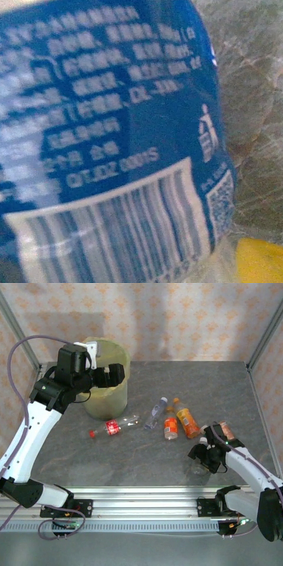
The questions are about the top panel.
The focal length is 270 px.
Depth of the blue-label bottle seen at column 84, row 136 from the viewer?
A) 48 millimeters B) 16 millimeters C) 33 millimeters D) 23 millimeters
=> A
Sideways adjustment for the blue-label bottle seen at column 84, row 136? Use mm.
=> left: 9 millimeters
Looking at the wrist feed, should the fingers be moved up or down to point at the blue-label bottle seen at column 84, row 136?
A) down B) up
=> B
